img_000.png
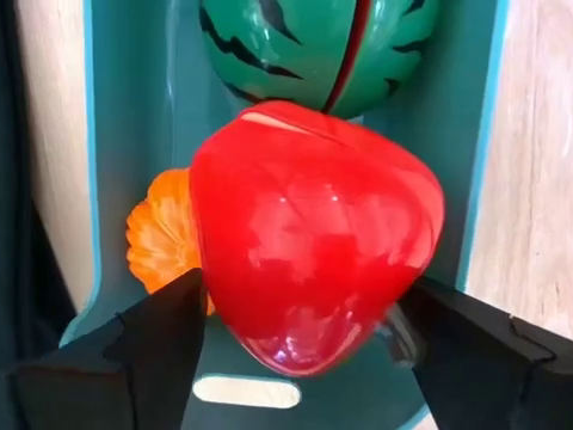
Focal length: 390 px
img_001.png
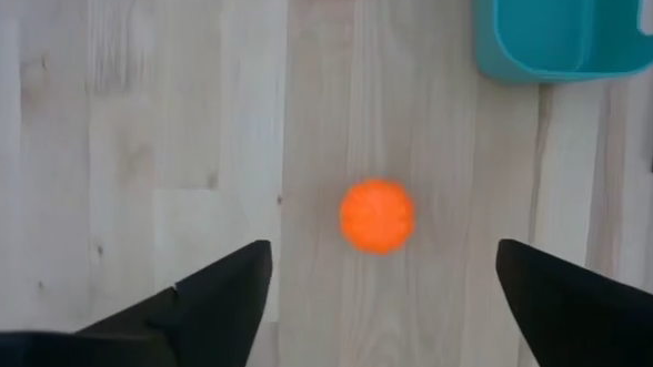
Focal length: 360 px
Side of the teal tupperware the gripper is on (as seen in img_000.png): right
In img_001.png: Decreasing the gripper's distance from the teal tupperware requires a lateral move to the right.
